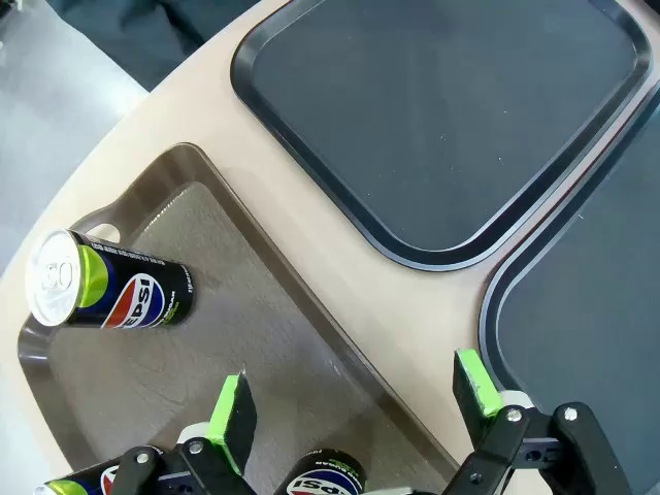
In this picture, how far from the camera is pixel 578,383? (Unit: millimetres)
Around 216 mm
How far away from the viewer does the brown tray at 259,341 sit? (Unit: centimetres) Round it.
Around 25 cm
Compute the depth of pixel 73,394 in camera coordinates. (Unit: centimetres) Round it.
Around 27 cm
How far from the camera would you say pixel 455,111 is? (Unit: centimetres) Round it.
Around 25 cm
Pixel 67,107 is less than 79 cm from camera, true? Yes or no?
No
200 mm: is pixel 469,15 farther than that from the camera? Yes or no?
Yes
